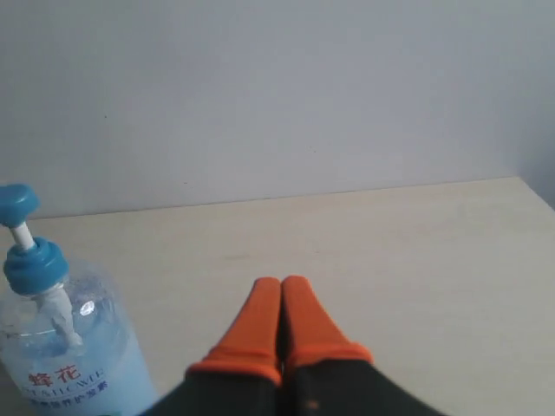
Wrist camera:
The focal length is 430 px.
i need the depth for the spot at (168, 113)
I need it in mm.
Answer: ~608 mm
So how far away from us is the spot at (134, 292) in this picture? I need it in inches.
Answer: ~21 in
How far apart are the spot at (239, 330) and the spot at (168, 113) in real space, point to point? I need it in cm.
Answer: ~56 cm
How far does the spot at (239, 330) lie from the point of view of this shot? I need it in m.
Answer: ~0.09 m
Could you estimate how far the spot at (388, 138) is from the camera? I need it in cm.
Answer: ~65 cm
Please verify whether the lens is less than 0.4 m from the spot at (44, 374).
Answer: yep
